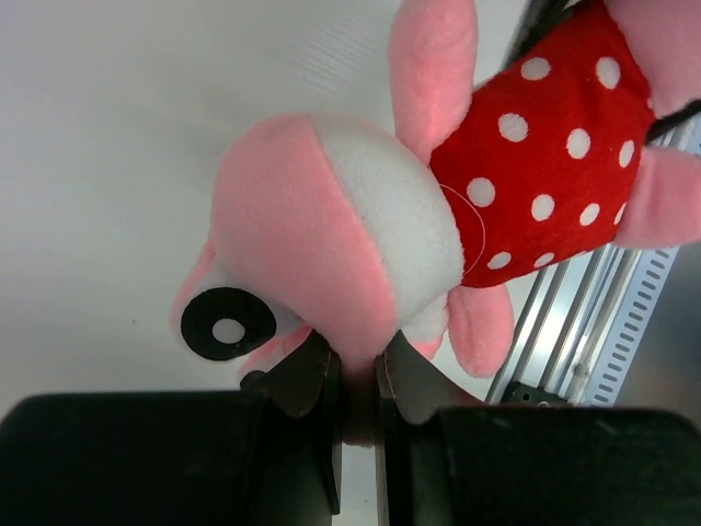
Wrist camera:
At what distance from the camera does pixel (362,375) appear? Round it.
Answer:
10 cm
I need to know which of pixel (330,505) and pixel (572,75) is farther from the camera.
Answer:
pixel (572,75)
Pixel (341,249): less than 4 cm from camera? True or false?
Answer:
false
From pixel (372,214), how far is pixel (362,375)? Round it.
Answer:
4 cm
